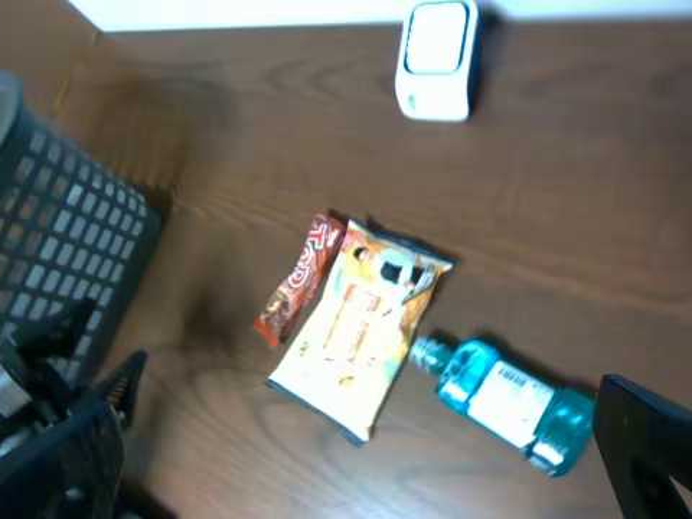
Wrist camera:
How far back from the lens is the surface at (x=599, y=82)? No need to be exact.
540 mm
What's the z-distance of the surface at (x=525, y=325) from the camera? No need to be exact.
487 mm
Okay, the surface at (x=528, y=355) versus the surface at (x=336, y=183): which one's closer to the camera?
the surface at (x=528, y=355)
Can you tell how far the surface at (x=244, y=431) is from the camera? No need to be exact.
567 mm
